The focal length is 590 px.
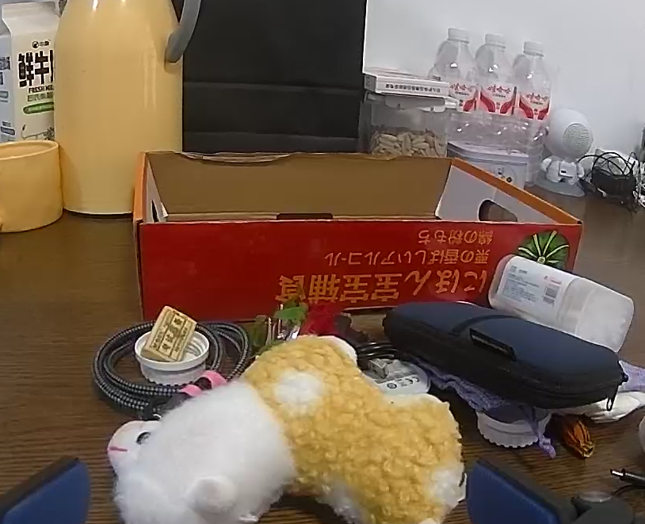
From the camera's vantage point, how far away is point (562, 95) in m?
0.899

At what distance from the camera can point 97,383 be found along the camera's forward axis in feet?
0.953

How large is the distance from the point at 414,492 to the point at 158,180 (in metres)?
0.433

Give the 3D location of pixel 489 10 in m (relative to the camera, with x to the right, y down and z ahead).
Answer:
(0.260, -0.389, 0.831)

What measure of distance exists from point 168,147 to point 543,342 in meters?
0.448

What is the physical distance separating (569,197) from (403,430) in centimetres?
76.7

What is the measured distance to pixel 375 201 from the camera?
0.626 metres

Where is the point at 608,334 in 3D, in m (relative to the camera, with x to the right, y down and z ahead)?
(0.190, 0.044, 0.358)

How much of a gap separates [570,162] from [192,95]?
58.9 centimetres

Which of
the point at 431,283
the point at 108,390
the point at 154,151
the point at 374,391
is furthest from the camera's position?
the point at 154,151

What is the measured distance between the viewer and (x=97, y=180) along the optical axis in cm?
56.7

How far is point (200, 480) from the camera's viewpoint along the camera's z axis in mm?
187

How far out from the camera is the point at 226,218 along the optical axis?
0.586 metres

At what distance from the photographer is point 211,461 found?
19.3 centimetres

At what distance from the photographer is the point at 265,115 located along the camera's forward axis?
2.374ft

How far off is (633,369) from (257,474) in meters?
0.251

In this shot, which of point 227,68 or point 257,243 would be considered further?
point 227,68

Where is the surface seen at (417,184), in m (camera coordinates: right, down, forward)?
(0.103, -0.084, 0.630)

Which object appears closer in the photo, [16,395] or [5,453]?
[5,453]

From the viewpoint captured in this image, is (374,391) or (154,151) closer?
(374,391)

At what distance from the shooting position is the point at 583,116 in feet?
2.830

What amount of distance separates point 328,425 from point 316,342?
0.143ft

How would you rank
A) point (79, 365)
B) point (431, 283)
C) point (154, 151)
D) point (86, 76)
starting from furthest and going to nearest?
point (154, 151), point (86, 76), point (431, 283), point (79, 365)
